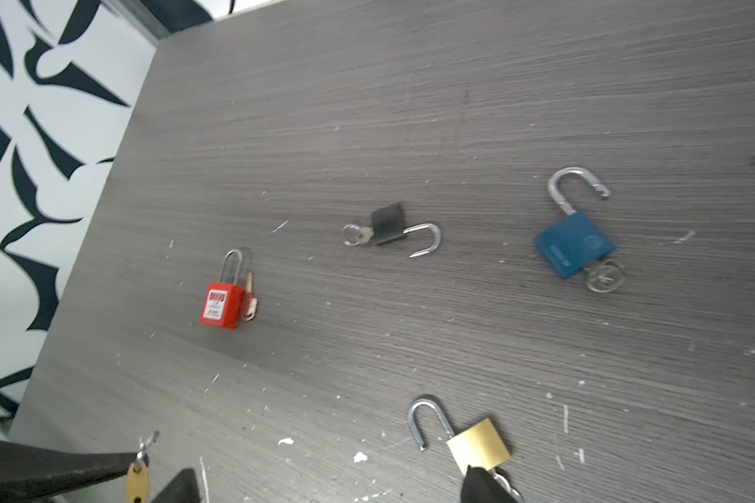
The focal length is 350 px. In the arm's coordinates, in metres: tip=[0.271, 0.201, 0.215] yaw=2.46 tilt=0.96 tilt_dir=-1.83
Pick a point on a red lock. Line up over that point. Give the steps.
Red lock: pixel (222, 303)
Going straight down, the gripper lands at: (466, 451)
Offset right in the picture ≈ -0.237 m
Offset up in the picture ≈ 0.137 m
Picture right, in the arm's axes = (cos(yaw), sin(yaw)) = (cos(2.46), sin(2.46)) = (-0.777, 0.630)
Picture up, in the arm's axes = (-sin(yaw), cos(yaw)) = (-0.630, -0.777)
Move = offset right × picture right + offset up × picture up = -0.237 × (-0.777, 0.630) + 0.137 × (-0.630, -0.777) = (0.098, -0.256) m
Goal = tip + move = (0.271, 0.201) + (0.098, -0.256) = (0.369, -0.055) m
Length of the move = √(0.098² + (-0.256)²) = 0.274 m
Lined up before moving (within 0.02 m)? 0.274 ≥ 0.02, so no
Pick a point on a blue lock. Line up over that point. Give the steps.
Blue lock: pixel (572, 252)
Going straight down, the gripper lands at: (466, 451)
Offset right in the picture ≈ 0.090 m
Offset up in the picture ≈ 0.123 m
Picture right, in the arm's axes = (cos(yaw), sin(yaw)) = (cos(2.46), sin(2.46)) = (-0.777, 0.630)
Picture up, in the arm's axes = (-sin(yaw), cos(yaw)) = (-0.630, -0.777)
Move = offset right × picture right + offset up × picture up = 0.090 × (-0.777, 0.630) + 0.123 × (-0.630, -0.777) = (-0.147, -0.039) m
Goal = tip + move = (0.271, 0.201) + (-0.147, -0.039) = (0.124, 0.162) m
Length of the move = √((-0.147)² + (-0.039)²) = 0.152 m
Lined up before moving (within 0.02 m)? 0.152 ≥ 0.02, so no
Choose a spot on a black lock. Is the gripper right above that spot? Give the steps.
Black lock: pixel (389, 224)
Going straight down, the gripper lands at: (466, 451)
Offset right in the picture ≈ -0.044 m
Offset up in the picture ≈ 0.182 m
Picture right, in the arm's axes = (cos(yaw), sin(yaw)) = (cos(2.46), sin(2.46)) = (-0.777, 0.630)
Picture up, in the arm's axes = (-sin(yaw), cos(yaw)) = (-0.630, -0.777)
Move = offset right × picture right + offset up × picture up = -0.044 × (-0.777, 0.630) + 0.182 × (-0.630, -0.777) = (-0.080, -0.169) m
Goal = tip + move = (0.271, 0.201) + (-0.080, -0.169) = (0.191, 0.032) m
Length of the move = √((-0.080)² + (-0.169)²) = 0.187 m
Lined up (within 0.02 m)? 0.187 ≥ 0.02, so no
